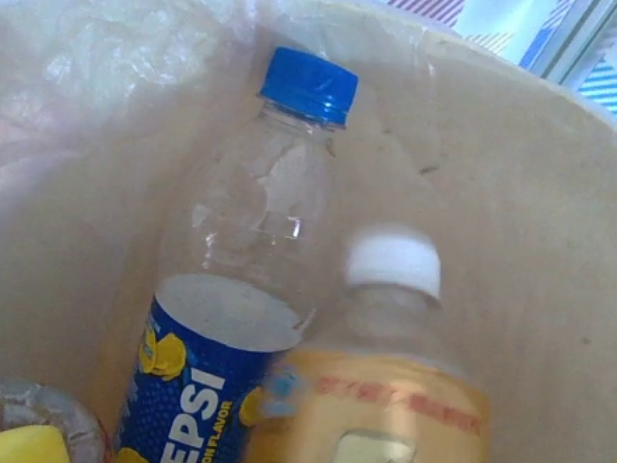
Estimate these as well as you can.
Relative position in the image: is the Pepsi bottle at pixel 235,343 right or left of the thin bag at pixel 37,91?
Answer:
right
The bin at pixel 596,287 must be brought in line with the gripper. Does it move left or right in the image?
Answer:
left
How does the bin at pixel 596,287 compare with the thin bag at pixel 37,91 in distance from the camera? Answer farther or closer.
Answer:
farther
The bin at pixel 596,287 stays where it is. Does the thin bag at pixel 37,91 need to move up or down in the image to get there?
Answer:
down
